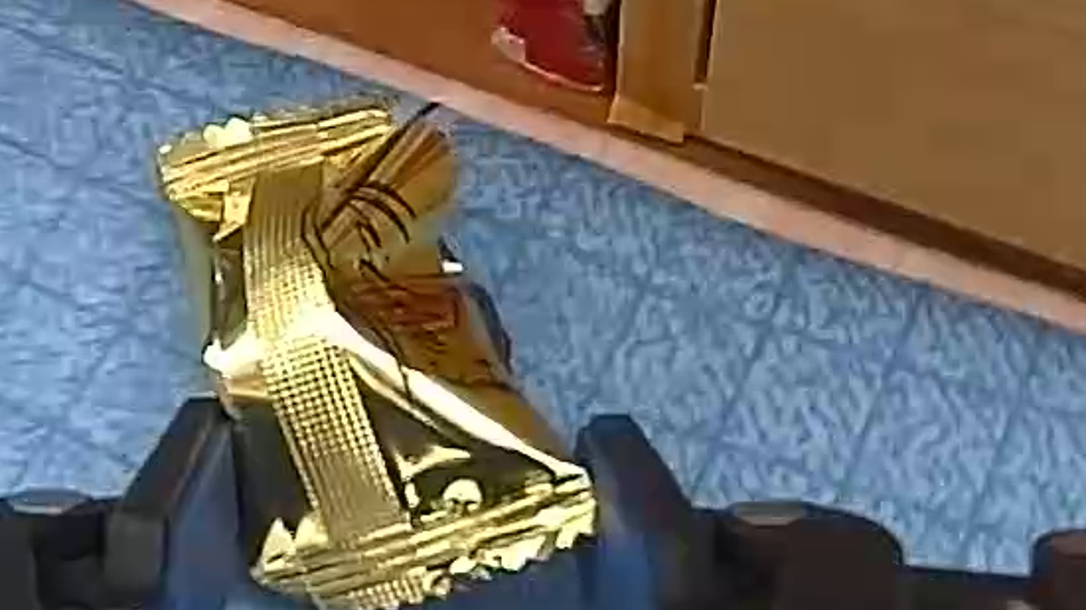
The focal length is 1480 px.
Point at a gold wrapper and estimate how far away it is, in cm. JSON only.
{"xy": [405, 470], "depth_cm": 13.0}
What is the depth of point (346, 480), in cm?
13.0
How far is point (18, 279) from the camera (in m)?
0.182
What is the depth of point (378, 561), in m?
0.127
